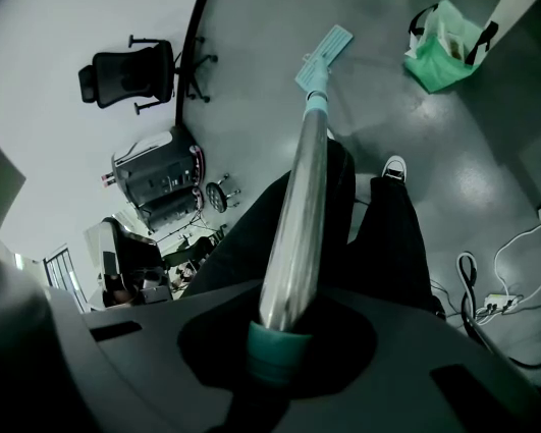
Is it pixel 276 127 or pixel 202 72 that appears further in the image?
pixel 202 72

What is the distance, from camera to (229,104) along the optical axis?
1.047 m

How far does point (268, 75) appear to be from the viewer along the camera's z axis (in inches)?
28.11

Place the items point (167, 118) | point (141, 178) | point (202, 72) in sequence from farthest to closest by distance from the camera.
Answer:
1. point (167, 118)
2. point (141, 178)
3. point (202, 72)

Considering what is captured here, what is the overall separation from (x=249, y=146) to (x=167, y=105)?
4.917 ft

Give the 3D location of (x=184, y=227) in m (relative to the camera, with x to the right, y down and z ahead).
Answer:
(-1.556, 0.222, 2.645)

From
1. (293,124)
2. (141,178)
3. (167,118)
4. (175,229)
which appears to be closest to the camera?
(293,124)

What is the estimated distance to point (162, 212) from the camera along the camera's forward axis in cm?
218.0

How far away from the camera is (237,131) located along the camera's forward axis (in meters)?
1.141

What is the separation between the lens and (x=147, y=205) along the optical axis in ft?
6.497

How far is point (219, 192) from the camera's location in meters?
1.460

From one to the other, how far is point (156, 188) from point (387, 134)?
2.208 meters

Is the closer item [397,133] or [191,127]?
[397,133]

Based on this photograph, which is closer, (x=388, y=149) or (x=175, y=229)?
(x=388, y=149)

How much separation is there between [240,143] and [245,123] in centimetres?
17.7

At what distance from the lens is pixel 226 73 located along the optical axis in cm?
90.6

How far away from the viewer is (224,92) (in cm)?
101.9

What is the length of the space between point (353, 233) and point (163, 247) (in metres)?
3.031

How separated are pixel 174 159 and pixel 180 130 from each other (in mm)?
494

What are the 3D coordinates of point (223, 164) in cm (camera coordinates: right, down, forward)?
(-49.6, -53.6, 152.5)

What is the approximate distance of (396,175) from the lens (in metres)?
0.501

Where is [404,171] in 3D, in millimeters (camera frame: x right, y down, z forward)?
(550, -174, 482)

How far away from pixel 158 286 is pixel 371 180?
841 mm
